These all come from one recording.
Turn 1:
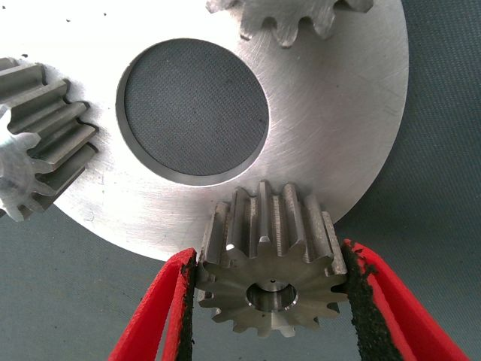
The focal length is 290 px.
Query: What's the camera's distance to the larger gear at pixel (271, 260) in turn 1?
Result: 0.081 m
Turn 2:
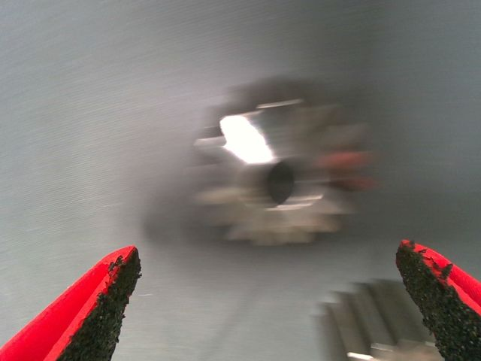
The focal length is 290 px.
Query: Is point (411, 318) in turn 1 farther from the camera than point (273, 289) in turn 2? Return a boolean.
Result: False
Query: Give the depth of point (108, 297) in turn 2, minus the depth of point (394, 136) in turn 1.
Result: -0.025 m
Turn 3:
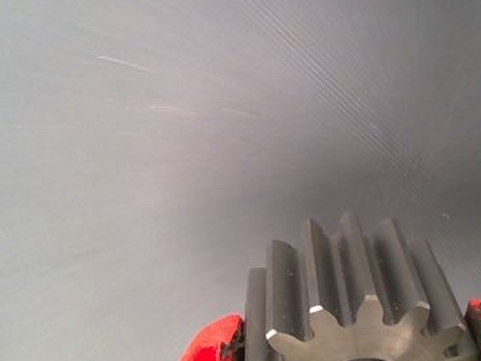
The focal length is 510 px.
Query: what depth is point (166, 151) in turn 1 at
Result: 0.107 m
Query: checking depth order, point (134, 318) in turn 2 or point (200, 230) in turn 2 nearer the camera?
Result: Point (200, 230) in turn 2
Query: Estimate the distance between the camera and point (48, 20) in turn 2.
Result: 0.079 m
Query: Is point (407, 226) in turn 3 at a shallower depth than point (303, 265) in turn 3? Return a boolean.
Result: False
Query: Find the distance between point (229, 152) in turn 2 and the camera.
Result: 0.096 m
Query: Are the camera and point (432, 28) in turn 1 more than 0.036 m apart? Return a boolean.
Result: True
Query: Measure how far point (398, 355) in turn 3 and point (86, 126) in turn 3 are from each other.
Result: 0.103 m
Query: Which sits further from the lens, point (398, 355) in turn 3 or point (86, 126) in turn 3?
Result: Point (86, 126) in turn 3
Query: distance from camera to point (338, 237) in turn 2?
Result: 0.118 m
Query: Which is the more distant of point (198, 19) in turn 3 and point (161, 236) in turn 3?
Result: Point (161, 236) in turn 3
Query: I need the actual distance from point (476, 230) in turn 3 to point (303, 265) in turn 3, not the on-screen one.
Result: 0.090 m
